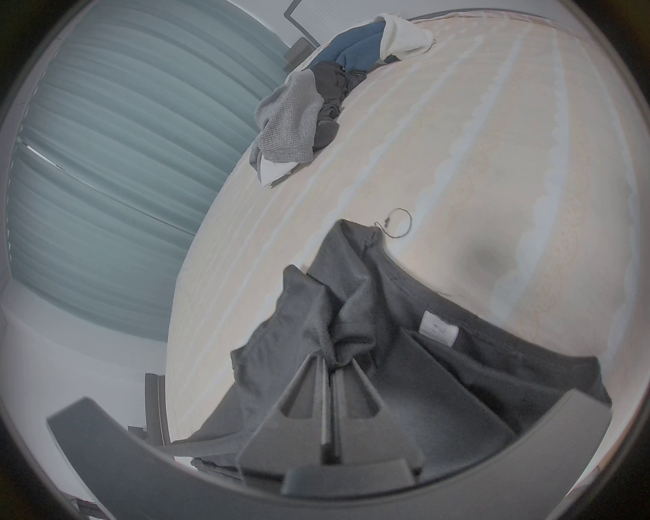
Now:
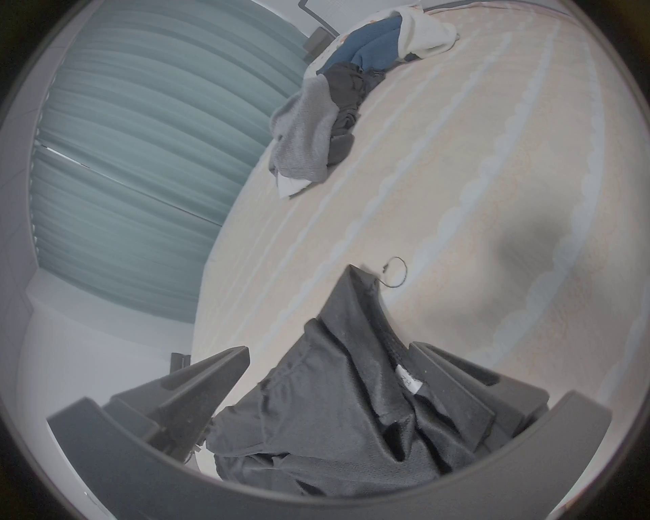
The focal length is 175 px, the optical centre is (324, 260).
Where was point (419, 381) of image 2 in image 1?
[454, 325]
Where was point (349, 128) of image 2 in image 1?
[333, 117]
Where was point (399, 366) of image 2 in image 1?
[427, 312]
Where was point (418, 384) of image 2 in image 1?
[455, 330]
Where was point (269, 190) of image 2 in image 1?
[249, 185]
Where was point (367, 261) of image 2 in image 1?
[365, 220]
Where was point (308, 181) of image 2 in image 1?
[293, 163]
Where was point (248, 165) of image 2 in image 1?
[224, 172]
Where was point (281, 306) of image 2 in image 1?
[266, 291]
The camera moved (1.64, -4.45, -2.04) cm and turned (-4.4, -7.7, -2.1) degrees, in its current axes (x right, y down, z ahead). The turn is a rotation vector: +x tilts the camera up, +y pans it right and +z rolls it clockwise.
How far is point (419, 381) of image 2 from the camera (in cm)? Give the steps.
In image 1: (454, 325)
Lens distortion: too large to triangulate
Depth ≈ 8.9 cm
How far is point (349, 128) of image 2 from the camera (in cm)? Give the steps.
In image 1: (333, 117)
Lens distortion: too large to triangulate
Depth ≈ 25.3 cm
